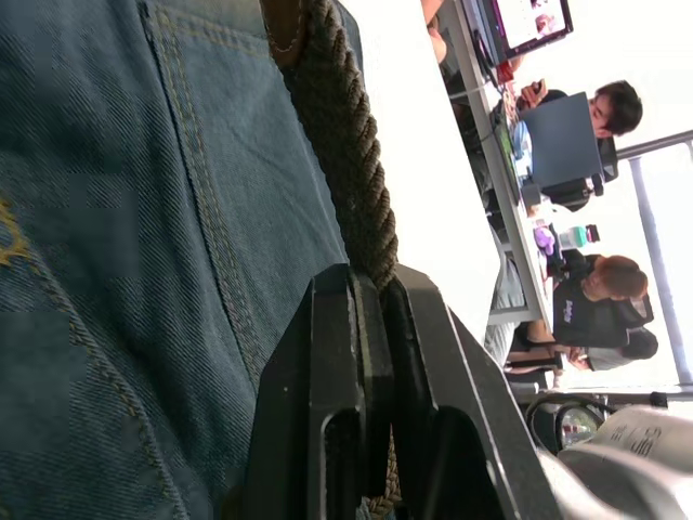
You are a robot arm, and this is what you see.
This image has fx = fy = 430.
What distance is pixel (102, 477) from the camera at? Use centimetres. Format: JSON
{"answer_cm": 11.1}
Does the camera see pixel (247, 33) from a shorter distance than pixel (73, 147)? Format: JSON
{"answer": false}
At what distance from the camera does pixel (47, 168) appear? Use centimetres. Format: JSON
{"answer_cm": 11.4}
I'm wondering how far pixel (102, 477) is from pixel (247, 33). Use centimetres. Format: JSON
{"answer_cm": 18.1}
